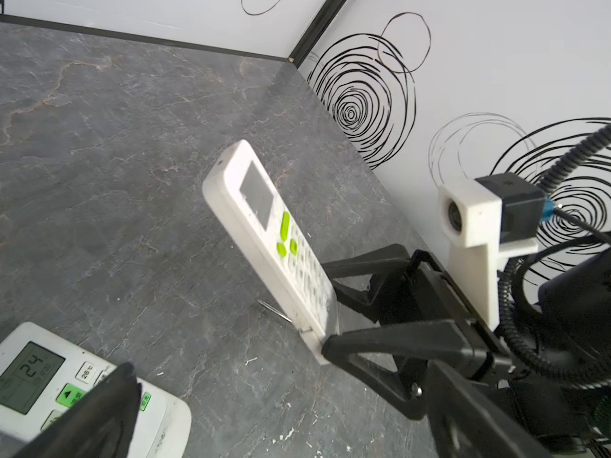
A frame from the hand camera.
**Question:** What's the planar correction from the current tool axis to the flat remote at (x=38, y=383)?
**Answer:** left by 16.4 cm, then down by 10.7 cm

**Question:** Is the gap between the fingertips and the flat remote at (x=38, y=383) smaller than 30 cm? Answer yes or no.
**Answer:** yes

